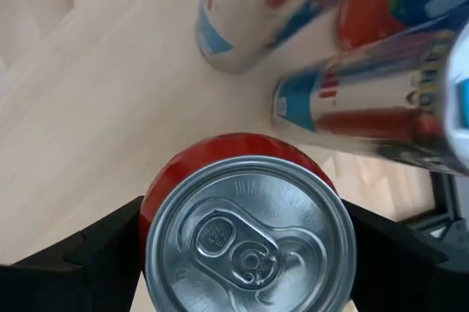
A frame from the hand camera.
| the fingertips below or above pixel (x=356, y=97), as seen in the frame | below |
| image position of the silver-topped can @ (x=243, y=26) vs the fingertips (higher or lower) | higher |
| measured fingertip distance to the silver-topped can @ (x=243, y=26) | 7.4 cm |
